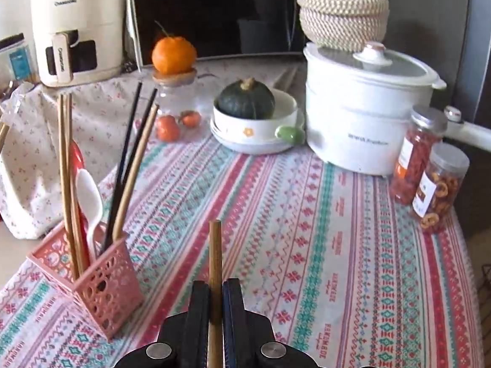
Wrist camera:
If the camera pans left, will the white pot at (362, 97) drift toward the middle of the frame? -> no
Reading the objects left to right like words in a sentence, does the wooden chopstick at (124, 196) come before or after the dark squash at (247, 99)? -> before
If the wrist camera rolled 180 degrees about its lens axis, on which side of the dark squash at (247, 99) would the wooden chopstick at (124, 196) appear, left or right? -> right
